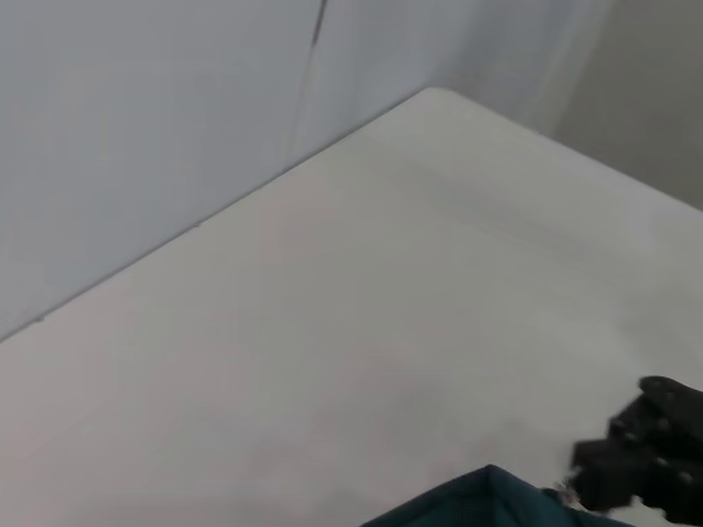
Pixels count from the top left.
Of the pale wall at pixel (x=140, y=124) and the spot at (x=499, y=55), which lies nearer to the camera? The pale wall at pixel (x=140, y=124).
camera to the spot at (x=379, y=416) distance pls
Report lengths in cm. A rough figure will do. 46 cm.
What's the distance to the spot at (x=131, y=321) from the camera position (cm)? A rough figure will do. 47 cm.
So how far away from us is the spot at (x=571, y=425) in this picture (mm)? 496 mm.
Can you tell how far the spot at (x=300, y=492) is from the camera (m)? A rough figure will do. 0.41 m.
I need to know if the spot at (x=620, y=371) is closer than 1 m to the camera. Yep.
